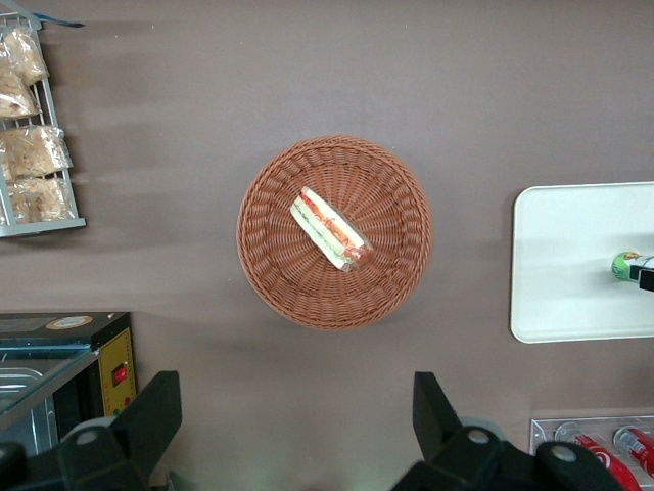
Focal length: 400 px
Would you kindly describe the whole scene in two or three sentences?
A brown wicker basket holding a wrapped sandwich sits in the middle of a grey surface, with a white tray carrying a small green and white item to its right. On the left are a rack of bagged bread and a black and yellow appliance with a red switch. Red drink containers sit in a clear holder at the bottom right, and black gripper parts reach in from the bottom edge.
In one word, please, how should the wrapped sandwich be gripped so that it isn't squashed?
Gently
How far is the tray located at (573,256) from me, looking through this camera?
63.4 centimeters
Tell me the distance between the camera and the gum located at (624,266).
61.6 centimeters
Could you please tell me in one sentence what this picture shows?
A grey surface seen from above holds a round woven basket with a wrapped sandwich in it, surrounded by a white tray, a rack of packaged bread, a small oven-like appliance and some red bottles or cans.
